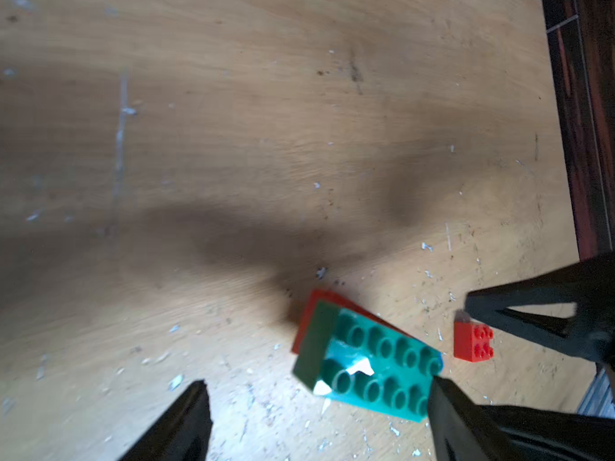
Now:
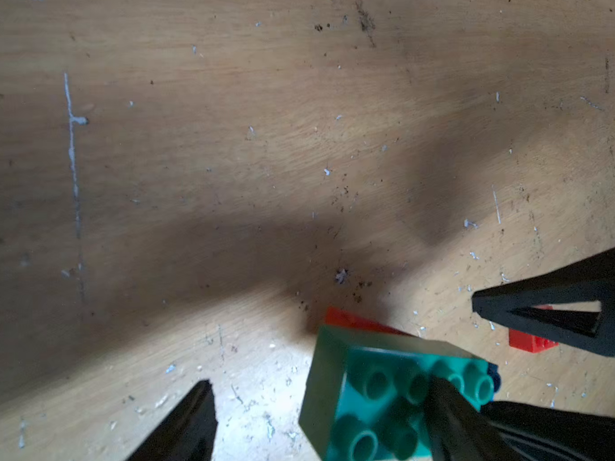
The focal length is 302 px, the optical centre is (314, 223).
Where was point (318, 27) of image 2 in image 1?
[320, 72]
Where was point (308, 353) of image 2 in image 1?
[289, 333]
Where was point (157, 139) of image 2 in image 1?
[188, 136]
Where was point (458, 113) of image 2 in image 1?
[421, 156]
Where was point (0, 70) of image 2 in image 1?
[76, 62]
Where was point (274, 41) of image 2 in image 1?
[285, 77]
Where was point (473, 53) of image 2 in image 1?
[435, 112]
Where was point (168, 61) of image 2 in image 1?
[203, 77]
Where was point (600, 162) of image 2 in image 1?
[530, 214]
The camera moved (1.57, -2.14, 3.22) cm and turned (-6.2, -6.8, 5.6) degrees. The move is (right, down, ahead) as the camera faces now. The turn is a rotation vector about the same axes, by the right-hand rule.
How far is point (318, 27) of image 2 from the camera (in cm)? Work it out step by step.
In image 1: (320, 72)
Lens distortion: small, but non-square pixels can throw off triangulation
Depth ≈ 17.6 cm
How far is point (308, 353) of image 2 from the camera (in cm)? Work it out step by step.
In image 1: (289, 333)
Lens distortion: small, but non-square pixels can throw off triangulation
Depth ≈ 16.6 cm
